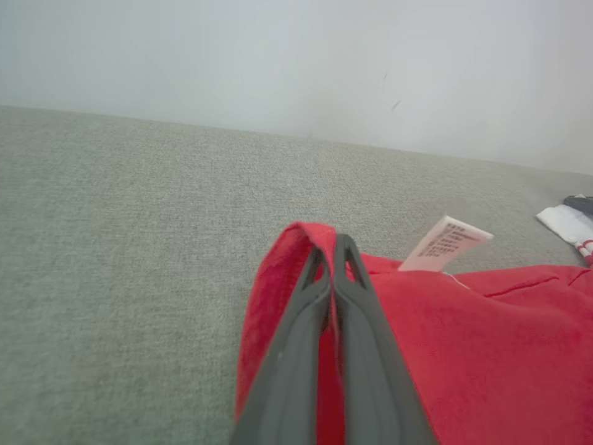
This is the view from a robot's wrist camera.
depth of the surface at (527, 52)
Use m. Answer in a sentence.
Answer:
The estimated depth of the surface at (527, 52) from the camera is 0.433 meters.
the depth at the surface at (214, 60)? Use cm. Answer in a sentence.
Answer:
The estimated depth of the surface at (214, 60) from the camera is 38.2 centimeters.
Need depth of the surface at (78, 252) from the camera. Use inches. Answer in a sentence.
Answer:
Measured from the camera, the surface at (78, 252) is 5.5 inches away.
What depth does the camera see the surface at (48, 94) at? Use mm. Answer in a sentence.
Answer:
The camera sees the surface at (48, 94) at a depth of 373 millimeters.
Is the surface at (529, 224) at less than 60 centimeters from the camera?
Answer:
yes
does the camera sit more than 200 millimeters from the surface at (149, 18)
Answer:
yes
